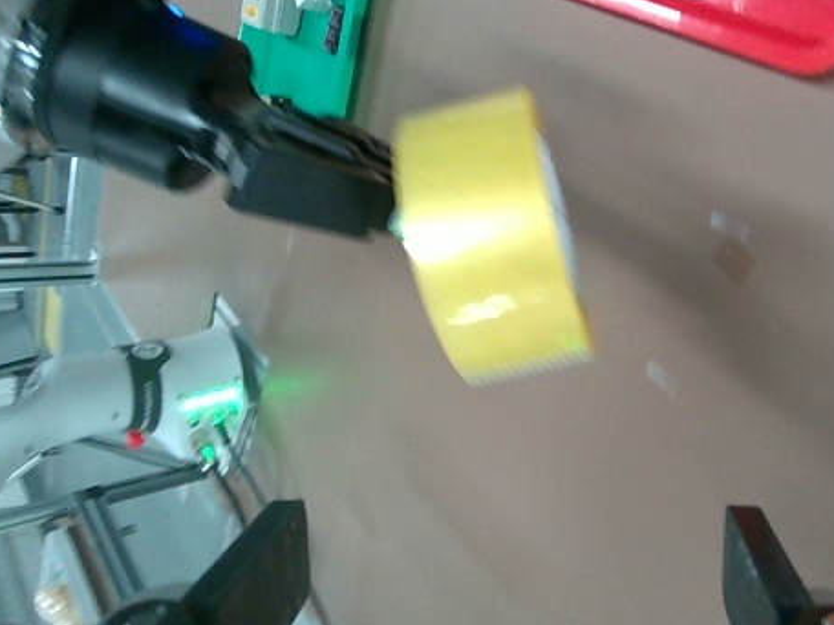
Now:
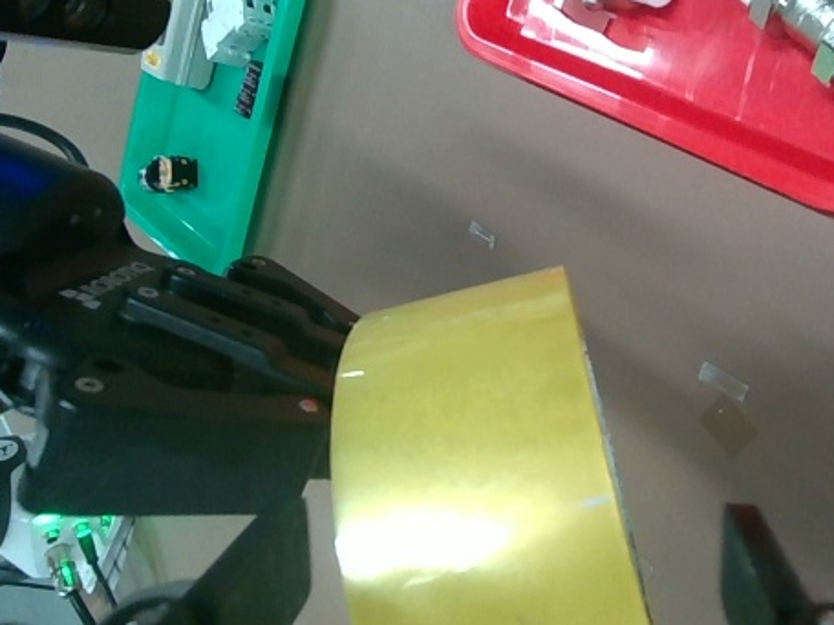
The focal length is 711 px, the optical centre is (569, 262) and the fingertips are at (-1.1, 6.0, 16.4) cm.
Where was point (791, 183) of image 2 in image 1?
[774, 56]
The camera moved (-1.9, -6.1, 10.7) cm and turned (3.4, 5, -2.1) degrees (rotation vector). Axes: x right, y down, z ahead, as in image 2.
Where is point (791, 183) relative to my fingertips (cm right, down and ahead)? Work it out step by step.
In image 1: (774, 56)
Lens distortion: small
With the camera's turn undone = (774, 56) rotated by (-3.4, -5, 2.1) degrees = (712, 111)
Disparity in x = 712 − 791 = -79 px
Pixels from centre = 712 − 569 = 143 px
Depth = (focal length × move right − pixels from centre × move ahead) ÷ disparity = (711 × (-1.9) − 143 × 10.7) ÷ (-79) = (-1350.9 − 1530.1) ÷ (-79) = -2881 ÷ (-79) = 36.5 cm
Right of the camera = (x − centre x) × depth ÷ focal length = (791 − 569) × 36.5 ÷ 711 = 11.4 cm
Down from the camera = (y − centre y) × depth ÷ focal length = (183 − 262) × 36.5 ÷ 711 = -4.1 cm
Offset = (right, down, depth) − fingertips = (11.4, -4.1, 36.5) − (-1.1, 6.0, 16.4) = (12.5, -10.1, 20.1) cm
Between the fingers? no
